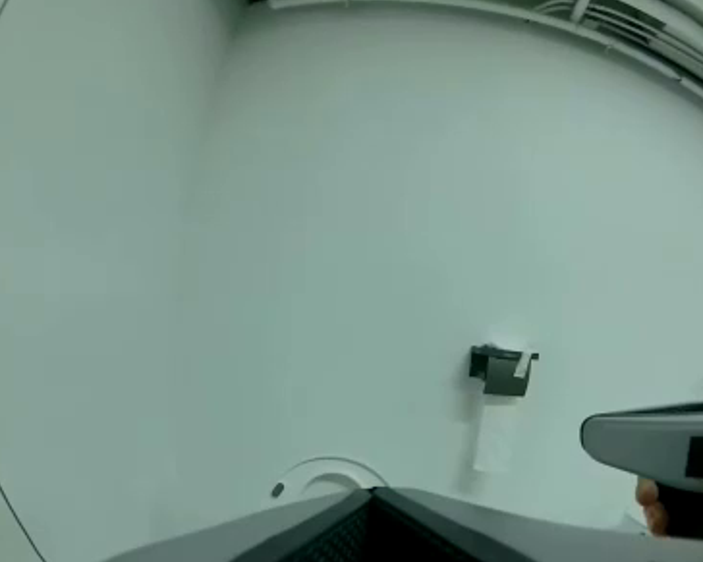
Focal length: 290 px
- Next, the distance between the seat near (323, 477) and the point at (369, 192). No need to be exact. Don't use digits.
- Eighty-two centimetres.
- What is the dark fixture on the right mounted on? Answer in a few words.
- a plain pale wall
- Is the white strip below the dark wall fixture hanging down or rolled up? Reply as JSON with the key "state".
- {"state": "hanging down"}
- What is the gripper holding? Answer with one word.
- Nothing
